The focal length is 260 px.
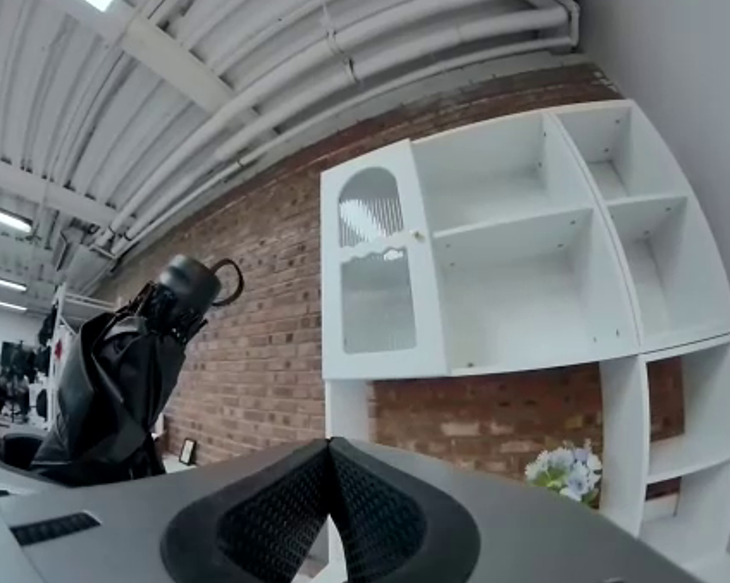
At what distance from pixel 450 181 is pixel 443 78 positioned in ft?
2.385

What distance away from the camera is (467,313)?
0.762 meters

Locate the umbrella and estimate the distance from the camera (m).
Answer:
(126,374), 0.102 m

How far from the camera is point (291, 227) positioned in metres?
1.257

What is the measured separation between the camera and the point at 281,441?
95.9 cm

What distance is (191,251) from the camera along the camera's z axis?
1.638m

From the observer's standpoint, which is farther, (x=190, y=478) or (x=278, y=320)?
(x=278, y=320)

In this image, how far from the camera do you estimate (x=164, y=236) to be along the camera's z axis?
1951 mm

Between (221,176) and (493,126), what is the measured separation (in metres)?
1.537

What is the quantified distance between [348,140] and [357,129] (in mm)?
78

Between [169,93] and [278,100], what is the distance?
30.31 inches

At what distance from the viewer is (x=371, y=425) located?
2.762ft

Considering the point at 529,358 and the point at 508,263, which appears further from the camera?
the point at 508,263

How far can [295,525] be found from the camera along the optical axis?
69 millimetres

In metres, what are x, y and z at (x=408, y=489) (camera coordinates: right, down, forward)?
(0.014, 0.056, 0.063)

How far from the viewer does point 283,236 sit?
1266 millimetres

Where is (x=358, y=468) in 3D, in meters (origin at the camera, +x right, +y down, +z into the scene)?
(-0.001, 0.063, 0.081)

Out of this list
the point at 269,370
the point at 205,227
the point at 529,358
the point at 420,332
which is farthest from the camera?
the point at 205,227
